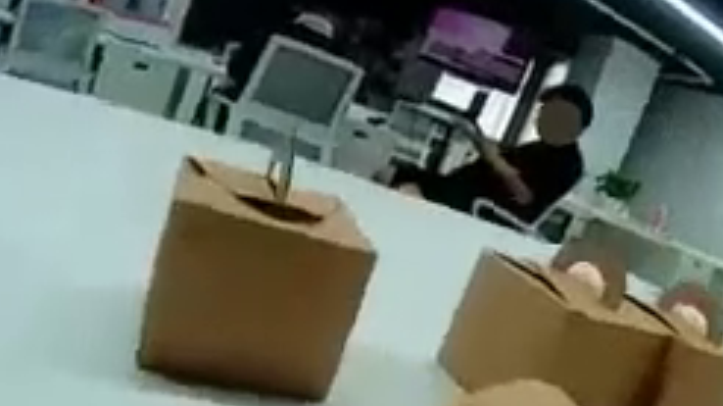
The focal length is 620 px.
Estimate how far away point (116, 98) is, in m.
2.604
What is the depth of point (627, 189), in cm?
458.9
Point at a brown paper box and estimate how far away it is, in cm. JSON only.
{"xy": [527, 325], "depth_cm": 35.3}
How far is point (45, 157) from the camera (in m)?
0.486
